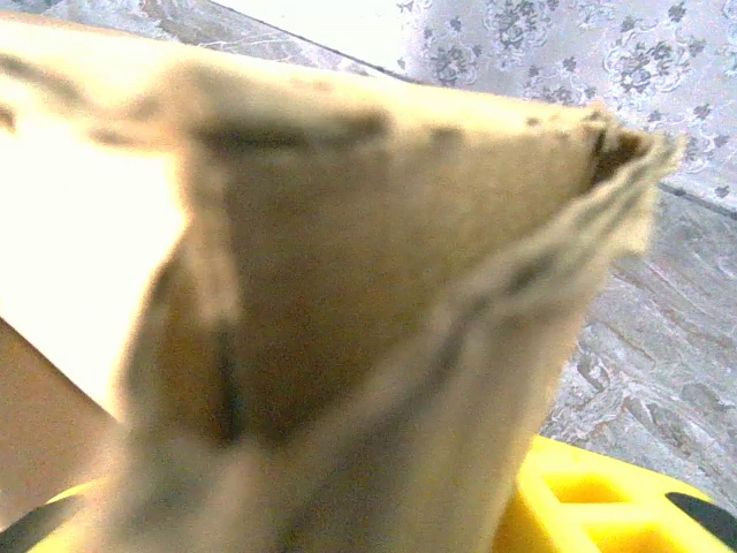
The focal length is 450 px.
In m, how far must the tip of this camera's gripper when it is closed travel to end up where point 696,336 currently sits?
0.376

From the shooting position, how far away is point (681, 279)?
1.269ft

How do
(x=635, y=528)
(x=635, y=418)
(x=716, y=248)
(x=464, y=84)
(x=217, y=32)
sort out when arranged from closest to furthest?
1. (x=635, y=528)
2. (x=635, y=418)
3. (x=716, y=248)
4. (x=464, y=84)
5. (x=217, y=32)

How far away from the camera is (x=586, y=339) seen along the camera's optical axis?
36.1 cm

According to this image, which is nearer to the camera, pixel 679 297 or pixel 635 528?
pixel 635 528

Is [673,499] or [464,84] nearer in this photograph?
[673,499]

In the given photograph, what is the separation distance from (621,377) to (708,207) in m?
0.207

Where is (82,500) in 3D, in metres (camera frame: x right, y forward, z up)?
(-0.041, 0.064, -0.032)

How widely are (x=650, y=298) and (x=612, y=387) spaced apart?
0.300 feet

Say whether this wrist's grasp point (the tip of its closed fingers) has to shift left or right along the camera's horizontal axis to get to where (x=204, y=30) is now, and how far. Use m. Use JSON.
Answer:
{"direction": "left", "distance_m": 0.212}

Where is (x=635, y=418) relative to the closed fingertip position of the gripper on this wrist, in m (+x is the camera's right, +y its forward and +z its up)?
(0.195, 0.237, -0.070)

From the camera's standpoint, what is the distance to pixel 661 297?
0.378m

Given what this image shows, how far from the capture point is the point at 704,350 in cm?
35.5

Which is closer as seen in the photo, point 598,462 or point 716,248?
point 598,462

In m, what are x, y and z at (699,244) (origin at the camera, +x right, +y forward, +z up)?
(0.299, 0.404, 0.029)

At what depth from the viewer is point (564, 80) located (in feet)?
1.375

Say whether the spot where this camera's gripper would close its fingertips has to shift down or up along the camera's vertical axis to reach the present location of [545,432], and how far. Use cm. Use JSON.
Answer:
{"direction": "down", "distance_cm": 7.8}

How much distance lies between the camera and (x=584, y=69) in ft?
1.319

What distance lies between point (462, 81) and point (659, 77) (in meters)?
0.185

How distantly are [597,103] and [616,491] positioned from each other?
44.0cm

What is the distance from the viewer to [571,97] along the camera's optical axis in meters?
0.428

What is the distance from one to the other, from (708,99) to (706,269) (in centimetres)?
14.2

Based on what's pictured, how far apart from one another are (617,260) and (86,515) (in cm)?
42.7

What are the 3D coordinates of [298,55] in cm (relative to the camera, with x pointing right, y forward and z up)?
(-8.6, 53.9, 26.7)

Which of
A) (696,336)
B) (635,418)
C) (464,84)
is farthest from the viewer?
(464,84)

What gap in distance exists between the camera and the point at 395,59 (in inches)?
19.97

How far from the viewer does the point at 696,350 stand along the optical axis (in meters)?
0.355
